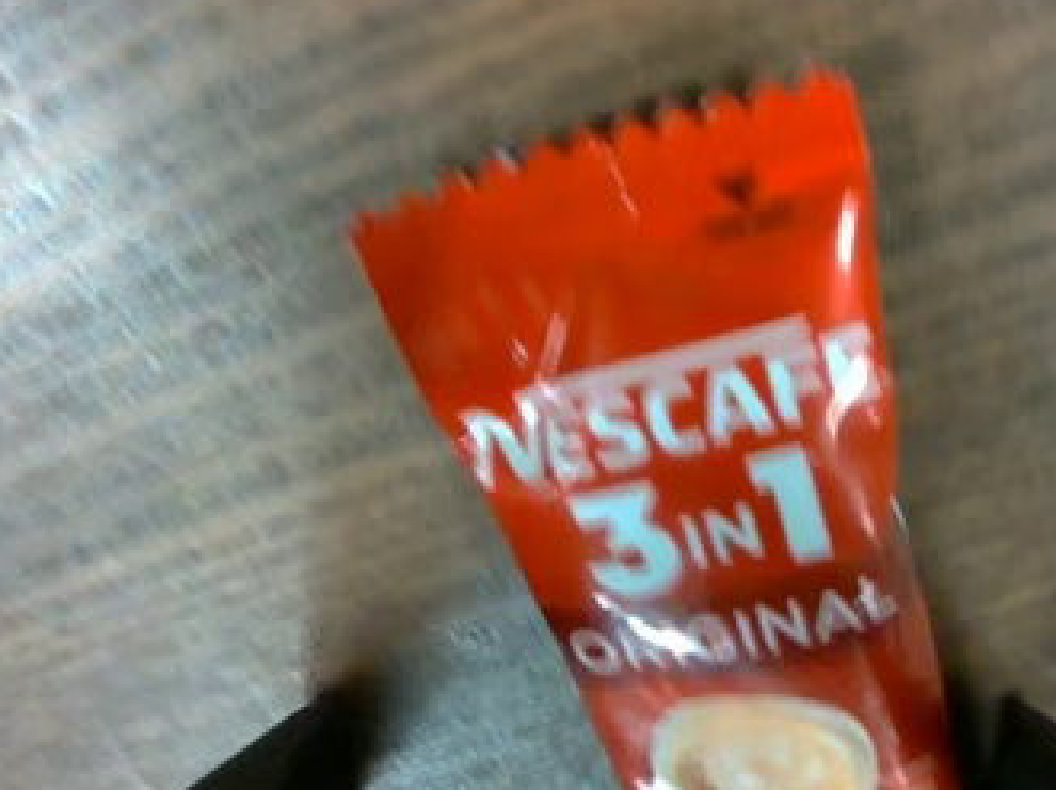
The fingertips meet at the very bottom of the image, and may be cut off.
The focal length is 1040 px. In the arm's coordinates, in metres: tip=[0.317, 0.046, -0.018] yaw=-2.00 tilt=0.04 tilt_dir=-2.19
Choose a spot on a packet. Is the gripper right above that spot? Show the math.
Packet: pixel (628, 283)
Going straight down, the gripper lands at: (669, 754)
Gap right in the picture ≈ -0.004 m
Gap up in the picture ≈ 0.049 m
Picture right, in the arm's axes = (cos(yaw), sin(yaw)) = (cos(-2.00), sin(-2.00)) = (-0.416, -0.909)
Picture up, in the arm's axes = (-sin(yaw), cos(yaw)) = (0.909, -0.416)
Move = gap right * picture right + gap up * picture up = -0.004 * (-0.416, -0.909) + 0.049 * (0.909, -0.416) = (0.046, -0.017) m
Target = tip + move = (0.317, 0.046) + (0.046, -0.017) = (0.363, 0.029) m
Length of the move = sqrt(0.046^2 + (-0.017)^2) = 0.049 m
Lined up (within 0.02 m)? 0.049 >= 0.02, so no
